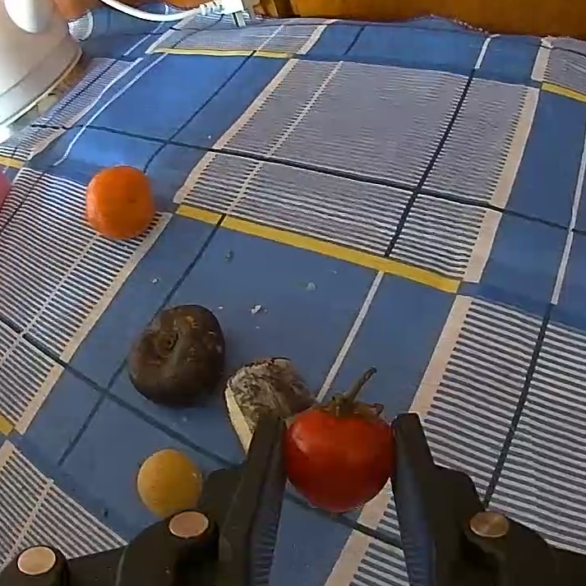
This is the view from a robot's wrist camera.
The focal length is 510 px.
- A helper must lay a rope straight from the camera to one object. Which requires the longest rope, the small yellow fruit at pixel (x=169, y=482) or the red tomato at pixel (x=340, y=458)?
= the small yellow fruit
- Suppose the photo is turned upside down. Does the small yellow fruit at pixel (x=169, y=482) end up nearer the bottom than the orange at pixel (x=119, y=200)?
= no
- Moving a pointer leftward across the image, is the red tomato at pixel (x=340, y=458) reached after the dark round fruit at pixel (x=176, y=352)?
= no
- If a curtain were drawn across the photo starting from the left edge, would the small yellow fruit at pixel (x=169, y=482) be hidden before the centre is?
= yes
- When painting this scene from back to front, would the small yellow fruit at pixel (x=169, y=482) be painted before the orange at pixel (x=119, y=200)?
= no
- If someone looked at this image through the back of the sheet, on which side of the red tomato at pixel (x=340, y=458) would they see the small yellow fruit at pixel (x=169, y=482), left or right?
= right
